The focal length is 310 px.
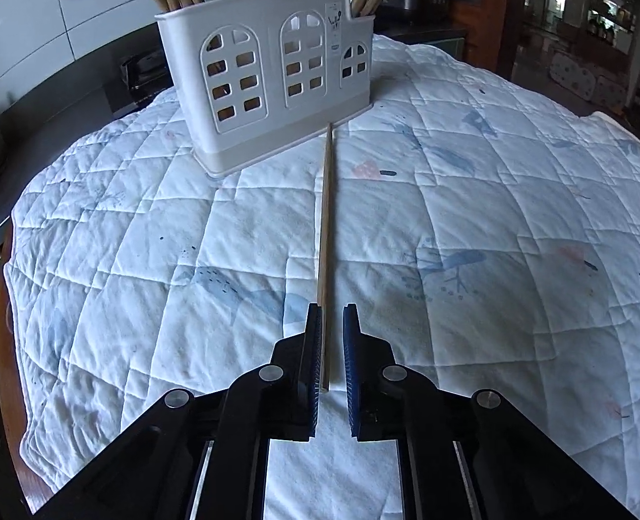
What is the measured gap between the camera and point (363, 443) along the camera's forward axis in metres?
0.122

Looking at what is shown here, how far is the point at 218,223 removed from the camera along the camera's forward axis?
0.689 ft

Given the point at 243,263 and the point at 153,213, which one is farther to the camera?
the point at 153,213

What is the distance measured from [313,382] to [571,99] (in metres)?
3.882

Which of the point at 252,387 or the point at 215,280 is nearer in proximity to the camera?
the point at 252,387

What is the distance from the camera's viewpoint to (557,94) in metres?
2.180

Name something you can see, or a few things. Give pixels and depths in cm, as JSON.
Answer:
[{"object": "white slotted plastic utensil holder", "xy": [269, 80], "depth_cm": 20.5}, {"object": "white quilted cloth", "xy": [502, 223], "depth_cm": 19.2}, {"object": "thin brown wooden chopstick", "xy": [325, 233], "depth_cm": 19.4}]

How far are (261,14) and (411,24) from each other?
874 millimetres

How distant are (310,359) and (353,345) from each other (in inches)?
0.57

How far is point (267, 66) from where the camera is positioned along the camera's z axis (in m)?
0.196

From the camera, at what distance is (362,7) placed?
0.203m

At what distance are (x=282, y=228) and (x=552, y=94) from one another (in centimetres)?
356.9

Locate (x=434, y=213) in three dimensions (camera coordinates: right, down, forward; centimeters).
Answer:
(8.0, -3.2, 20.2)

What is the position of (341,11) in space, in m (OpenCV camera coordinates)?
(0.016, -0.207, 0.193)

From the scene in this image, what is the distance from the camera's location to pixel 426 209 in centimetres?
20.5

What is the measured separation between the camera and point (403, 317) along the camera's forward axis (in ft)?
0.521

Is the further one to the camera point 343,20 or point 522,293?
point 343,20

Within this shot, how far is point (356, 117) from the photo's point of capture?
0.939ft
